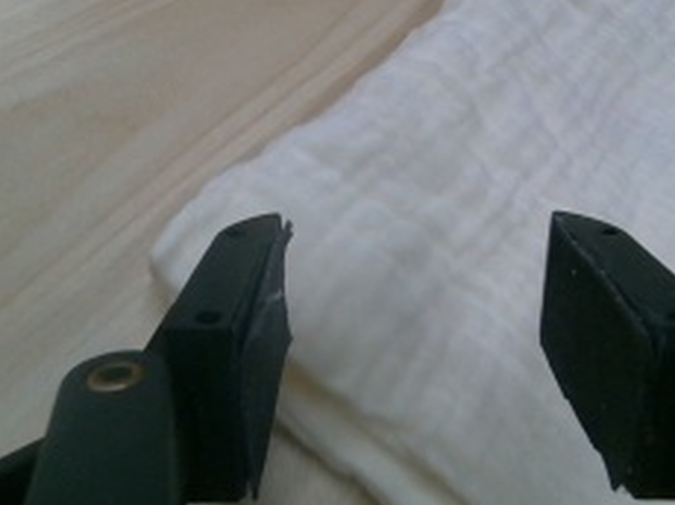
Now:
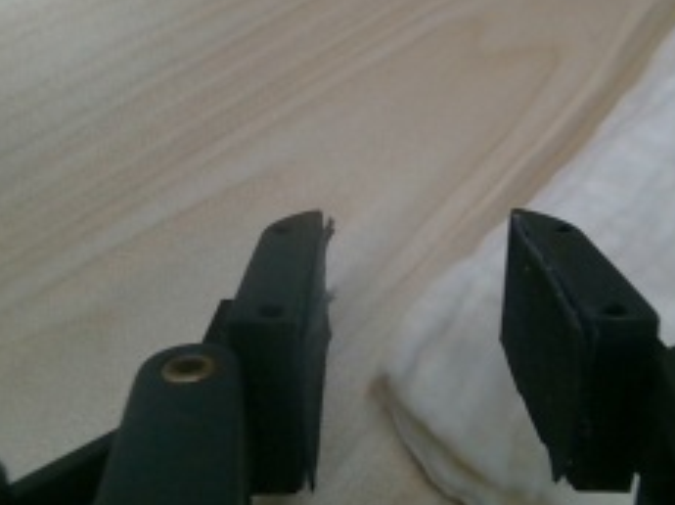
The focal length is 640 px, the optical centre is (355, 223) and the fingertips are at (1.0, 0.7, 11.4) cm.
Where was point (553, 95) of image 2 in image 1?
[347, 27]
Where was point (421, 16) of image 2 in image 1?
out of view
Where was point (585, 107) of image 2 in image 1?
[375, 36]
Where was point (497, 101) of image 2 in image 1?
[294, 32]
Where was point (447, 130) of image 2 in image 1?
[242, 57]
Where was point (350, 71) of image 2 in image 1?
[155, 6]
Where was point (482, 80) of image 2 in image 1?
[282, 15]
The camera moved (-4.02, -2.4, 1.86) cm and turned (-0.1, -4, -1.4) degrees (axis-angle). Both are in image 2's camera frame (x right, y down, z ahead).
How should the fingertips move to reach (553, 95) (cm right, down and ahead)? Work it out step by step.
In image 1: (347, 27)
Lens distortion: small
With the camera's turn undone = (347, 27) rotated by (0.1, 4, 1.4) degrees = (397, 26)
Disparity in x = 397 - 553 = -156 px
Pixels from centre = 397 - 355 = 42 px
Depth = (focal length * move right - pixels from centre * move ahead) / disparity = (640 * (-4.02) - 42 * 1.86) / (-156) = (-2572.8 - 78.12) / (-156) = -2650.92 / (-156) = 17.0 cm
Right of the camera = (x - centre x) * depth / focal length = (553 - 355) * 17.0 / 640 = 5.3 cm
Down from the camera = (y - centre y) * depth / focal length = (95 - 223) * 17.0 / 640 = -3.4 cm
From the fingertips = (right, down, depth) - fingertips = (5.3, -3.4, 17.0) - (1.0, 0.7, 11.4) = (4.3, -4.1, 5.6) cm
Between the fingers? no
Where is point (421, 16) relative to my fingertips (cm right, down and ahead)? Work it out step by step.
In image 1: out of view, so can't triangulate
Depth by eye ~ 17.6 cm
Right of the camera = (x - centre x) * depth / focal length = (421 - 355) * 17.6 / 640 = 1.8 cm
Down from the camera = (y - centre y) * depth / focal length = (16 - 223) * 17.6 / 640 = -5.7 cm
From the fingertips = (right, down, depth) - fingertips = (1.8, -5.7, 17.6) - (1.0, 0.7, 11.4) = (0.8, -6.4, 6.2) cm
Between the fingers? no
